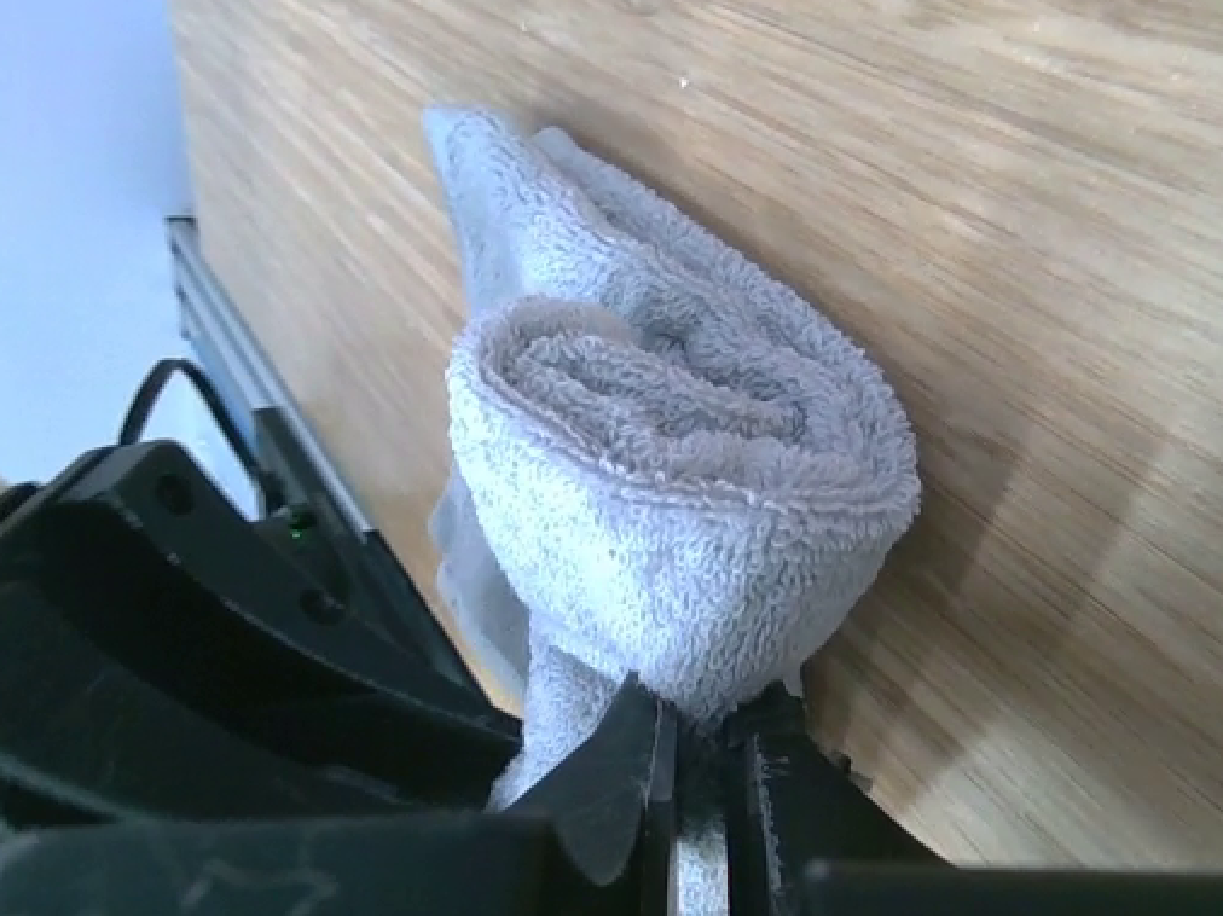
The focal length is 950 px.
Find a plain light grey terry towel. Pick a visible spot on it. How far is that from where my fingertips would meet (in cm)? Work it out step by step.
Where the fingertips would meet: at (708, 686), depth: about 14.9 cm
Plain light grey terry towel: at (687, 487), depth: about 11.2 cm
Ahead = object depth - fingertip depth = 11.2 - 14.9 = -3.7 cm
Right of the fingertips: about -0.2 cm
Down from the fingertips: about -2.8 cm
Straight-line distance = sqrt(ahead^2 + right^2 + down^2) = sqrt((-3.7)^2 + (-0.2)^2 + (-2.8)^2) = 4.6 cm
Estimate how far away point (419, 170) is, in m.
0.253
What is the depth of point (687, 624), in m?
0.115
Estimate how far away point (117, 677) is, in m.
0.146
